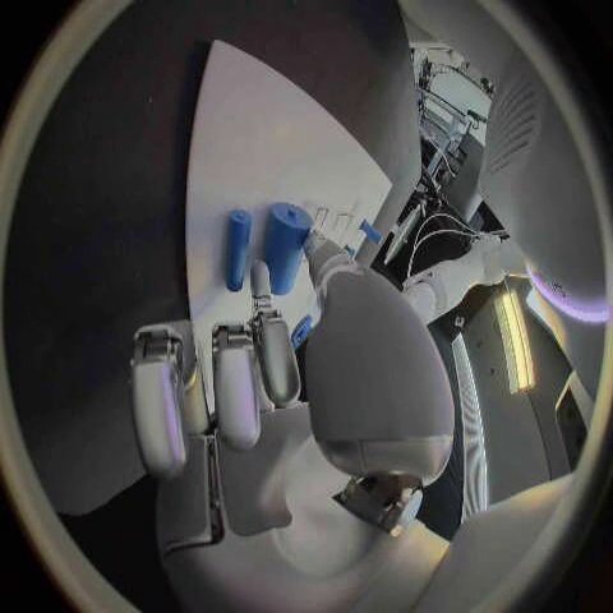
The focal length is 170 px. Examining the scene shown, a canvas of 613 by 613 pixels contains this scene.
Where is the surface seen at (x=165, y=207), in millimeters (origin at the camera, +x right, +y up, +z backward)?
(-73, 42, -68)

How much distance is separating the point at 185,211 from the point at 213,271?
0.150 feet

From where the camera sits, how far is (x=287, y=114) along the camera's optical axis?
84mm

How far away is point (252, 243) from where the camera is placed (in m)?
0.13

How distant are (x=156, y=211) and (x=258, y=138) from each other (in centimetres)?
6.7

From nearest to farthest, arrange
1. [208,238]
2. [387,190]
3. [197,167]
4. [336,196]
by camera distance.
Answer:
[197,167] → [208,238] → [336,196] → [387,190]

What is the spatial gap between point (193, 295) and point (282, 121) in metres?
0.12

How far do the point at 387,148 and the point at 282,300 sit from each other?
24.9 cm

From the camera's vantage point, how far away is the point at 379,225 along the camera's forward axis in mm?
436

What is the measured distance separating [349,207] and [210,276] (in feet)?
0.65

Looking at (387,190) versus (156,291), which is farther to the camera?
(387,190)

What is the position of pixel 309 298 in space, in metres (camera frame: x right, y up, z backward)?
(0.014, 0.012, -0.326)

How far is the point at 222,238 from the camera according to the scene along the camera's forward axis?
4.24 inches

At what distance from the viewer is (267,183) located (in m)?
0.11

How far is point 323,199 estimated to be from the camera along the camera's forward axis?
17.0cm

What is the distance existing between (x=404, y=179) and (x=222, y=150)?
0.48 metres

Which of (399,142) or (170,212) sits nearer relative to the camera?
(170,212)

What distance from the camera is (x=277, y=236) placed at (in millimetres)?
121

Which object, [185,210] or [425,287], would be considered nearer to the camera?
[185,210]

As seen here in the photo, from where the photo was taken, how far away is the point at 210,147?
66mm

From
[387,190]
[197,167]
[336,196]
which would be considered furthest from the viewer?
[387,190]

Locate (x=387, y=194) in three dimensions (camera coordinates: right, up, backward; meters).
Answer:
(0.192, 0.202, -0.328)

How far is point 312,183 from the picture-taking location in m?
0.14
